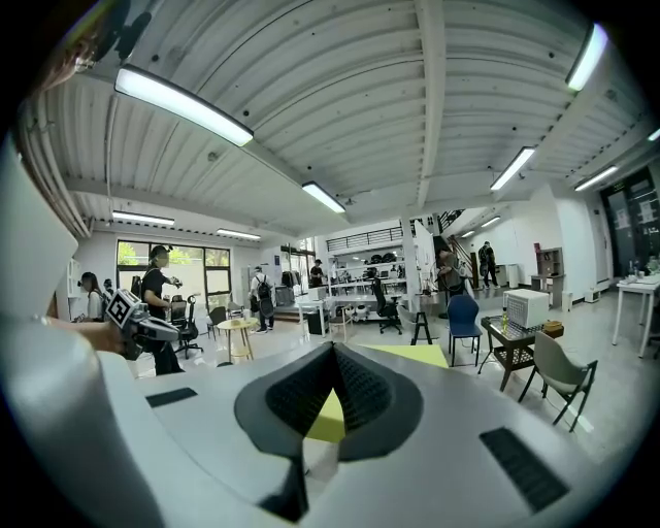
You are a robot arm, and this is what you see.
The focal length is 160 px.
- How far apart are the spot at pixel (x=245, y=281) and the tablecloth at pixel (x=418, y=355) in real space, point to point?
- 19.2 feet
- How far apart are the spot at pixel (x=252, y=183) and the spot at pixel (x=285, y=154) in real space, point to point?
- 3.2 feet
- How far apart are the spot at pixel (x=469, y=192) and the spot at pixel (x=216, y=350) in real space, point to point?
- 25.2 feet
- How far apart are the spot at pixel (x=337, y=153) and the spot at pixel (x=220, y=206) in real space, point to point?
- 9.6 feet
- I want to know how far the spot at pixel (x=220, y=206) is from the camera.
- 10.2 feet
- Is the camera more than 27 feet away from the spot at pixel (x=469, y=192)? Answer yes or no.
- no
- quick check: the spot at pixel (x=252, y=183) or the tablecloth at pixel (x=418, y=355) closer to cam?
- the tablecloth at pixel (x=418, y=355)
